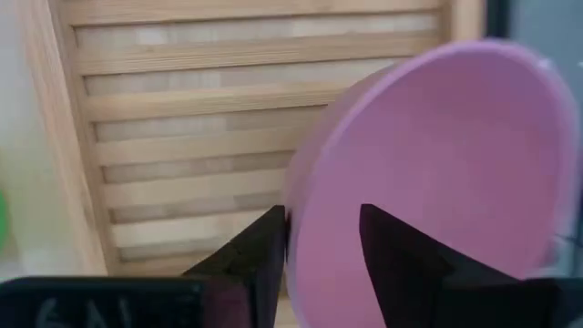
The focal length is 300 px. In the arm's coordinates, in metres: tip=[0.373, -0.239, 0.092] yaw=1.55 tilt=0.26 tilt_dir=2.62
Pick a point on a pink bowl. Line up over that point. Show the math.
Pink bowl: pixel (442, 144)
Going straight down, the gripper lands at: (291, 176)
Offset right in the image ≈ 0.075 m
Offset up in the image ≈ 0.025 m
Image right, in the arm's axes = (cos(yaw), sin(yaw)) = (cos(1.55), sin(1.55)) = (0.021, 1.000)
Image up, in the arm's axes = (-sin(yaw), cos(yaw)) = (-1.000, 0.021)
Move = offset right × image right + offset up × image up = 0.075 × (0.021, 1.000) + 0.025 × (-1.000, 0.021) = (-0.023, 0.076) m
New position = tip + move = (0.373, -0.239) + (-0.023, 0.076) = (0.350, -0.163) m
Length of the move = √((-0.023)² + 0.076²) = 0.079 m
Lined up before moving (within 0.02 m)? 0.079 ≥ 0.02, so no
